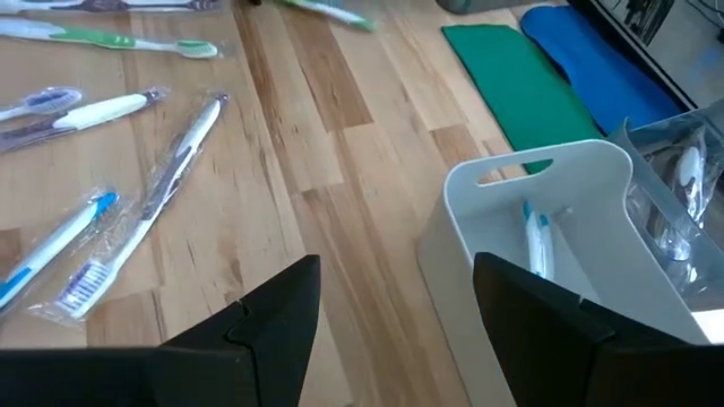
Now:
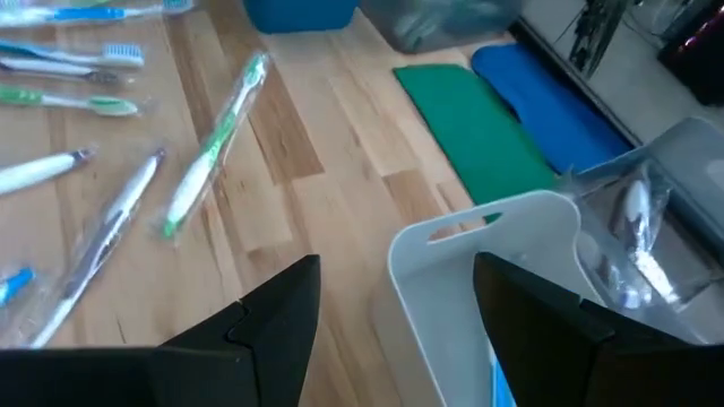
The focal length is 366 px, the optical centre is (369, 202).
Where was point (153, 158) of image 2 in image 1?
[216, 101]
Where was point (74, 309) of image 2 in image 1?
[151, 229]
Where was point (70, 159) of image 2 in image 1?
[143, 99]
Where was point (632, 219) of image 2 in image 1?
[684, 184]
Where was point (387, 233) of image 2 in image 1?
[433, 182]
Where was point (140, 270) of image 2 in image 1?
[206, 201]
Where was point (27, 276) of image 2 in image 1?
[112, 197]
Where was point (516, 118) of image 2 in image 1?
[566, 79]
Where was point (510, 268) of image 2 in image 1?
on the gripper
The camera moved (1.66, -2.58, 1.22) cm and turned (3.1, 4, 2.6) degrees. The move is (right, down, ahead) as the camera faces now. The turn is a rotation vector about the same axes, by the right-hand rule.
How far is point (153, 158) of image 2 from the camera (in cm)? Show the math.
In image 1: (216, 101)
Lens distortion: small
Without the rotation = (216, 101) rotated by (-3.1, -4, -2.6) degrees = (183, 127)
Disparity in y = 127 − 158 = -31 px
Pixels from centre = 127 − 202 = -75 px
Depth = (focal length × move down − pixels from centre × move ahead) ÷ disparity = (366 × (-2.58) − (-75) × 1.22) ÷ (-31) = (-944.28 − (-91.5)) ÷ (-31) = -852.78 ÷ (-31) = 27.5 cm
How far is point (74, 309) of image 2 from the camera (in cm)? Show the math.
In image 1: (151, 229)
Lens distortion: small
Without the rotation = (151, 229) rotated by (-3.1, -4, -2.6) degrees = (115, 262)
Disparity in y = 262 − 309 = -47 px
Pixels from centre = 262 − 202 = 60 px
Depth = (focal length × move down − pixels from centre × move ahead) ÷ disparity = (366 × (-2.58) − 60 × 1.22) ÷ (-47) = (-944.28 − 73.2) ÷ (-47) = -1017.48 ÷ (-47) = 21.6 cm
